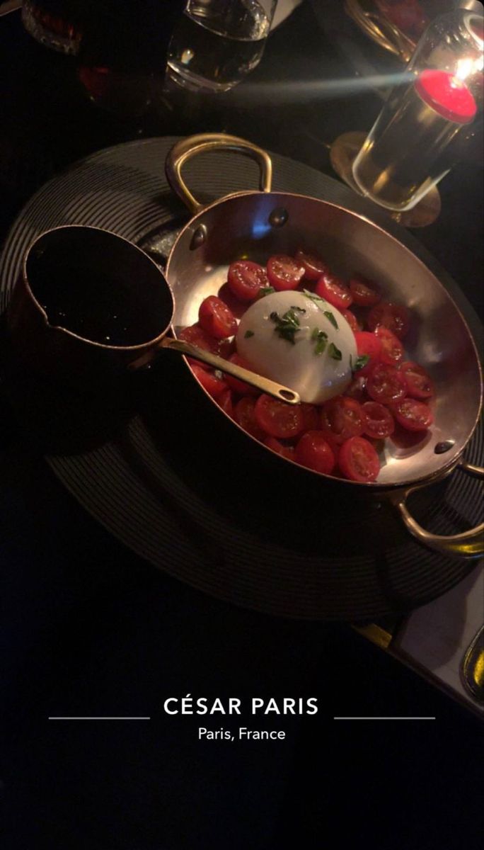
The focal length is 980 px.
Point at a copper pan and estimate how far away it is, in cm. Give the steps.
Position in the image: (345, 256)
Edge pixels: (182, 140), (481, 552)
Size in pixels = √((481 - 182)² + (552 - 140)²) = 509 px
Actual size ≈ 28.2 cm
Distance = focal length · actual size / size in pixels = 980 · 28.2 / 509 = 54.3 cm
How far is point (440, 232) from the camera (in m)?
0.668
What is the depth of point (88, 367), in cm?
43.1
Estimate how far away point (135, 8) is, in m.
0.520
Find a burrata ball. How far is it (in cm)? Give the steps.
Position in the image: (298, 343)
Edge pixels: (246, 310), (351, 377)
Size in pixels = √((351 - 246)² + (377 - 310)²) = 125 px
Actual size ≈ 6.5 cm
Distance = focal length · actual size / size in pixels = 980 · 6.5 / 125 = 51.0 cm
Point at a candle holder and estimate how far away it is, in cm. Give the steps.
Position in the image: (420, 123)
Edge pixels: (379, 205), (476, 14)
Size in pixels = √((476 - 379)² + (205 - 14)²) = 214 px
Actual size ≈ 13.9 cm
Distance = focal length · actual size / size in pixels = 980 · 13.9 / 214 = 63.7 cm
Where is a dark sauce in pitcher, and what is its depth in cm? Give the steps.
Position in the image: (95, 304)
Edge pixels: (29, 275), (160, 331)
Size in pixels = √((160 - 29)² + (331 - 275)²) = 142 px
Actual size ≈ 6.6 cm
Distance = focal length · actual size / size in pixels = 980 · 6.6 / 142 = 45.5 cm
